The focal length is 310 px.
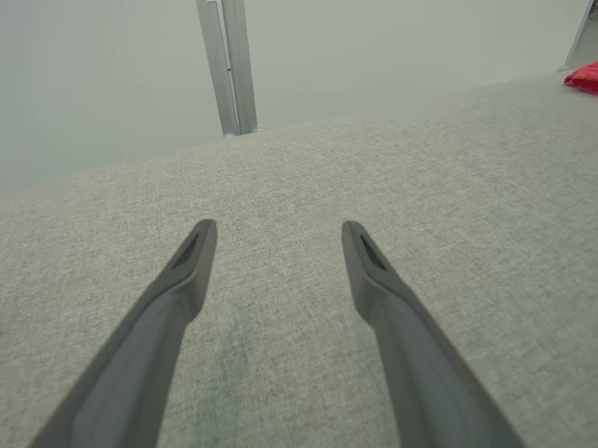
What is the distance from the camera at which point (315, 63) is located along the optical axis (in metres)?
0.587

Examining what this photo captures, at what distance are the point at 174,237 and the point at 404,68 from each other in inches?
27.45

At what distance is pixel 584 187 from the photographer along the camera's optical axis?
0.607 ft

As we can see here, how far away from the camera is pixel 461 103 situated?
1.022 ft

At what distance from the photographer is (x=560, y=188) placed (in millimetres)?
185

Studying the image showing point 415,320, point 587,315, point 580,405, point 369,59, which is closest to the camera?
point 415,320

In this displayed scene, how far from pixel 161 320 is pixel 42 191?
0.232 meters

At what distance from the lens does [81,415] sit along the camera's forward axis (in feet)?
0.152

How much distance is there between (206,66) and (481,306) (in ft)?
1.781

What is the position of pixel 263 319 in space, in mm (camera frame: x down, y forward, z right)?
(39, 122, -14)

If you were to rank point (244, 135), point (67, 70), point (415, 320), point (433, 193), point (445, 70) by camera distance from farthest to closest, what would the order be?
point (445, 70) > point (67, 70) > point (244, 135) > point (433, 193) > point (415, 320)

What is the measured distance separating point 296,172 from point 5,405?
0.610 feet

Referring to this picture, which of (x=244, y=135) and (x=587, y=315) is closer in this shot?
(x=587, y=315)

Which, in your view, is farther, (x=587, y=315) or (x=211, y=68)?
(x=211, y=68)

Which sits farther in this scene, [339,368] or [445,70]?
[445,70]

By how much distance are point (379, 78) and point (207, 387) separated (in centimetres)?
70.7

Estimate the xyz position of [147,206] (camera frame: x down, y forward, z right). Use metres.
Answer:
(-0.011, 0.186, -0.097)

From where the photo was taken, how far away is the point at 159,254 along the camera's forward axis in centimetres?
15.2

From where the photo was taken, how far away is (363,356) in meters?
0.112

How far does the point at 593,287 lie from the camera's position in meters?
0.132

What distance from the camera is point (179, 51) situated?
476 millimetres

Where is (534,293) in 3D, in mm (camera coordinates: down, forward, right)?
(28, 130, 95)

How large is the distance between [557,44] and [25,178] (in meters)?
1.309
